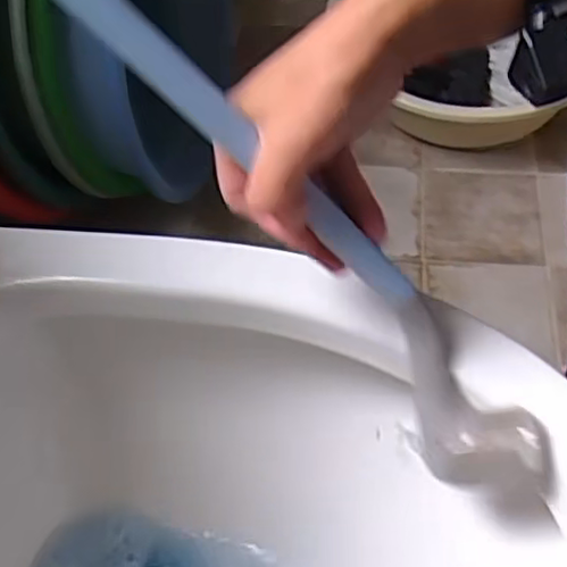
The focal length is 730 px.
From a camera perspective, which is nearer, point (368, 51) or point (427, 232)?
point (368, 51)

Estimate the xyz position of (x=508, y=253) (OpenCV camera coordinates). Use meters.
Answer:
(0.279, -0.037, 0.896)

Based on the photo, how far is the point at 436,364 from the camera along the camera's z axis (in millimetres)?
395

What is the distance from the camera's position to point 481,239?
907 millimetres

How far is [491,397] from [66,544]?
31.6cm

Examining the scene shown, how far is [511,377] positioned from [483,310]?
471 mm

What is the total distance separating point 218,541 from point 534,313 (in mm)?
489

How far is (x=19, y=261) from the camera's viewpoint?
47.0 centimetres

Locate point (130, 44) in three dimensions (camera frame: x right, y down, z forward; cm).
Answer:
(-6.4, -10.1, 30.2)

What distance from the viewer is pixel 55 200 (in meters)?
0.829

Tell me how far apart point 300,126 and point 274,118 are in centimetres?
1.3

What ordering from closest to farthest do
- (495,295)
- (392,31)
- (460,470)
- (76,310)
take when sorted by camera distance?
(392,31)
(460,470)
(76,310)
(495,295)

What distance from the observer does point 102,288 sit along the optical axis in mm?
465

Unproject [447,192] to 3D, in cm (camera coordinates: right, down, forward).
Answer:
(21.5, -12.0, 94.3)

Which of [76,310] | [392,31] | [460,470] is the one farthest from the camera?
[76,310]

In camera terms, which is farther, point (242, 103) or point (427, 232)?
point (427, 232)

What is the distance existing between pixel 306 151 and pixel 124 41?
0.089 metres

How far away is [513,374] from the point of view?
401mm

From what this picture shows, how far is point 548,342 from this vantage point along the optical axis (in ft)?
2.737

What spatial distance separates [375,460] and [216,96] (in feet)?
0.978

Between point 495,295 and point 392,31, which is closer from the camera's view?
point 392,31

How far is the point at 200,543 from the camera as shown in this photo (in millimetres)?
531

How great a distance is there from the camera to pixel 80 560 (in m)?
0.527
